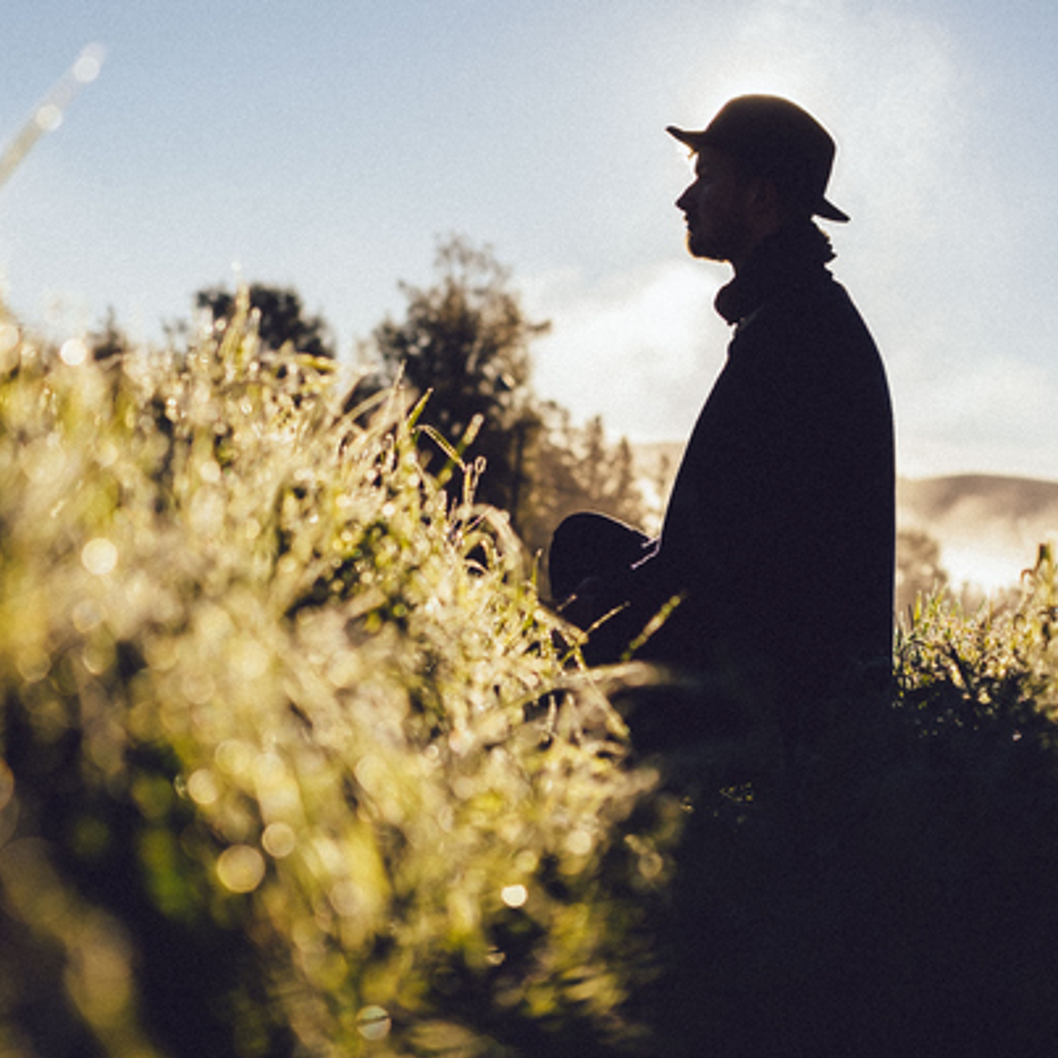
> Seen from the camera, which is farther off, the silhouetted man or point x=32, y=767? Tell me briefly.
Looks like the silhouetted man.
> Seen from the camera, which is farther off, point x=775, y=489 or the jacket collar? Tell me briefly.
Looks like the jacket collar.
> Seen from the camera, which is farther off, point x=739, y=156 or point x=316, y=862? Tell me briefly.
Looks like point x=739, y=156.
> Give an estimate of the distance between the silhouetted man at x=760, y=450 and the jacket collar at x=775, y=271. Measure in m. Tell me briefly.
approx 0.42 m
> what's the real distance point x=739, y=156 to point x=775, y=489
Measure in m. Tell me briefly.
Somewhere around 0.74 m.
> Taking depth into account, what's the distance between point x=316, y=862 and point x=32, y=767 in m? Answer in a sentence.
I'd say 0.18 m.
